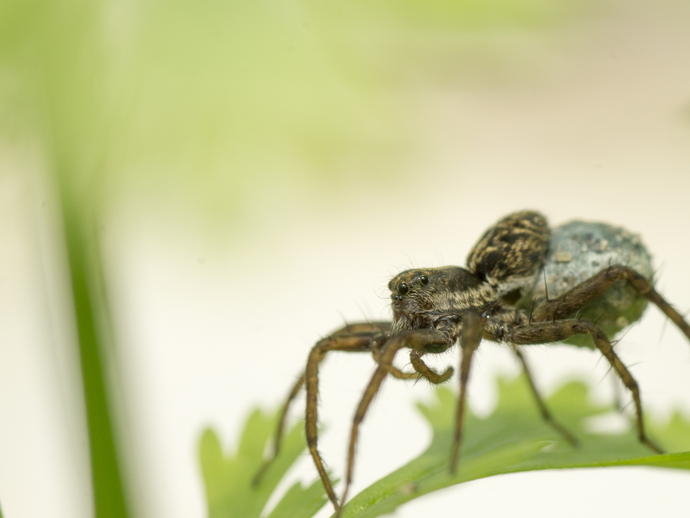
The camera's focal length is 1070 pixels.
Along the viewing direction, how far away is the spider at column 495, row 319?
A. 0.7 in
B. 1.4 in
B
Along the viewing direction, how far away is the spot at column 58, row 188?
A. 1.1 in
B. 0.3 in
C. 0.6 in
A
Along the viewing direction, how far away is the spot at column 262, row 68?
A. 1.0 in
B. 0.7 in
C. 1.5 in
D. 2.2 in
C
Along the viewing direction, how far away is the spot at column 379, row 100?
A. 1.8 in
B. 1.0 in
A
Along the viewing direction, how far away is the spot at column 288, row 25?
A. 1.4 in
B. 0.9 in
A
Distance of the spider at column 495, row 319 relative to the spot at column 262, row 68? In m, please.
0.013 m
